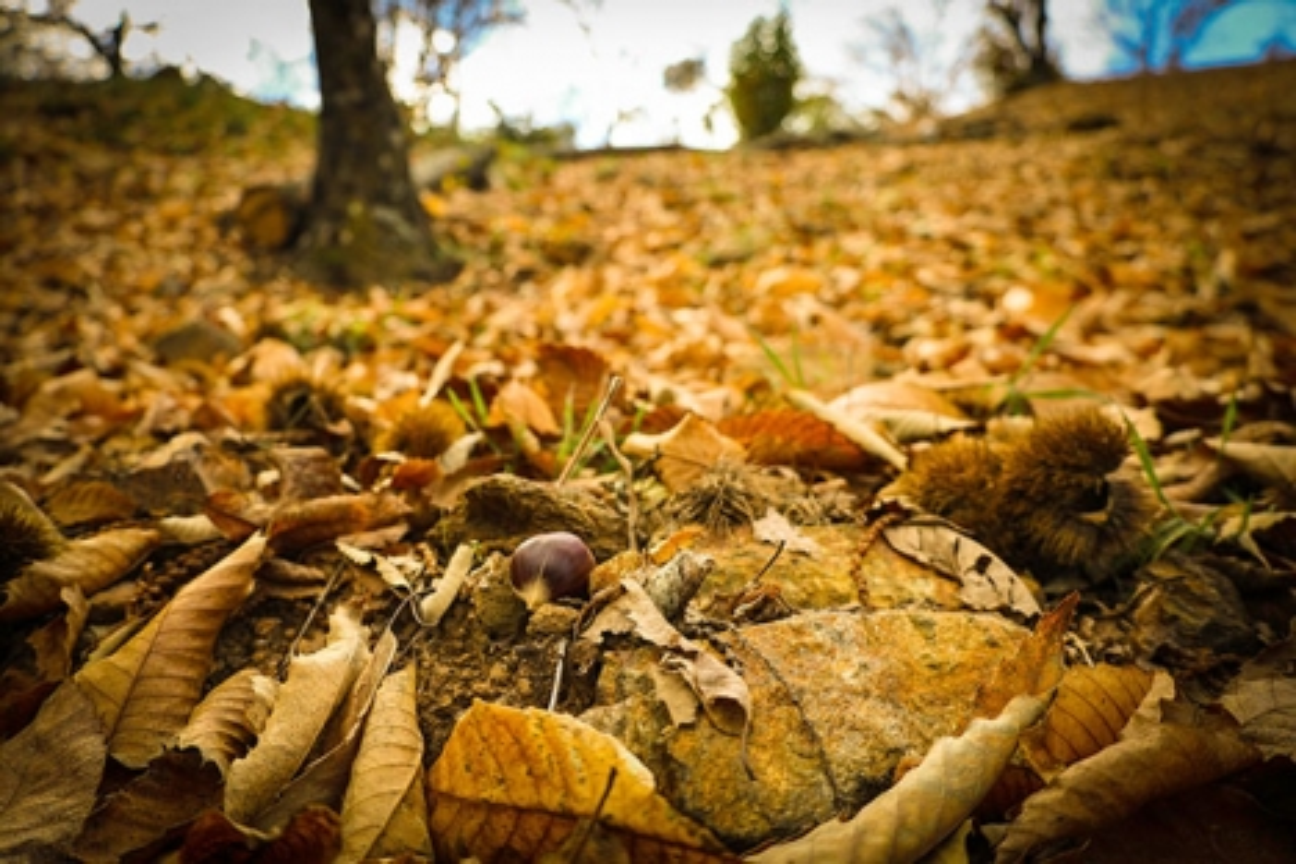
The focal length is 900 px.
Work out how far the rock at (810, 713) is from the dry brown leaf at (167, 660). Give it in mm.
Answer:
214
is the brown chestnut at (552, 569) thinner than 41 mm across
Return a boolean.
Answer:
True
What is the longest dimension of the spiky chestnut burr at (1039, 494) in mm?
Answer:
97
